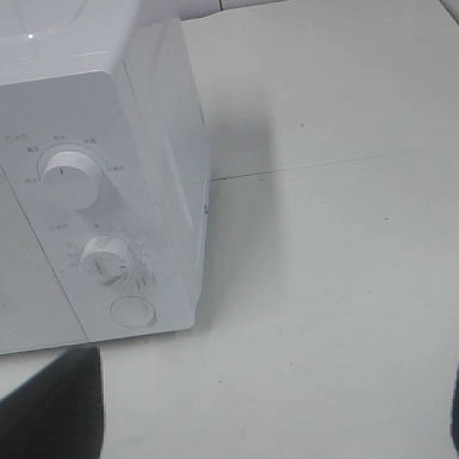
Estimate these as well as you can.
Query: With respect to the round button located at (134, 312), does the timer knob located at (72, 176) appear down or up in the frame?
Result: up
Query: Suppose the gripper slides to the right. Is it moving away from the round button? (Y/N)
Result: Y
Query: Is the timer knob positioned on the left of my jaws? (Y/N)
Result: Y
